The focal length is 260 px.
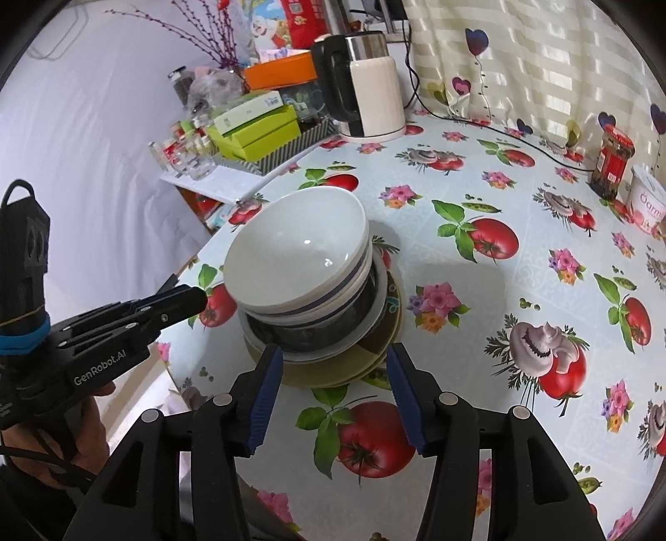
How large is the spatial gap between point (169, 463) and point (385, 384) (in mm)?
183

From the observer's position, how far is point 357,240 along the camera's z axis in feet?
0.494

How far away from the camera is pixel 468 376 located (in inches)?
7.33

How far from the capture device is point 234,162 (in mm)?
526

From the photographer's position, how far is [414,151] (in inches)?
15.82

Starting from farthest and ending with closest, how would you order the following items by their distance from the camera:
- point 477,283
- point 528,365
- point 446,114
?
point 446,114
point 477,283
point 528,365

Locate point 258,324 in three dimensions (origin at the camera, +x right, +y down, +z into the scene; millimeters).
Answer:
(-61, 34, 204)

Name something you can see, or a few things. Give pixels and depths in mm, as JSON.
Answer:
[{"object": "tan plate", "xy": [345, 366], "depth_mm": 190}, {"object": "dark bowl", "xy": [328, 320], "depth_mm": 165}]

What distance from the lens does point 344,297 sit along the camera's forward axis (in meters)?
0.155

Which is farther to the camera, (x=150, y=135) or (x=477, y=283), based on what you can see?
(x=150, y=135)

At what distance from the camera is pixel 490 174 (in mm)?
323

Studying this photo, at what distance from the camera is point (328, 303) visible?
5.89 inches

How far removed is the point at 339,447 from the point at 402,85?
711 millimetres

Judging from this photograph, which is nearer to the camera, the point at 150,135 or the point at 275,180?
the point at 275,180

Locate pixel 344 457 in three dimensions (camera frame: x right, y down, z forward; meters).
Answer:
(0.010, 0.143, 0.175)

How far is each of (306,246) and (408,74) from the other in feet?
1.825

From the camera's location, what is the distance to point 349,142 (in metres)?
0.477

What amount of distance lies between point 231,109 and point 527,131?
2.154 feet
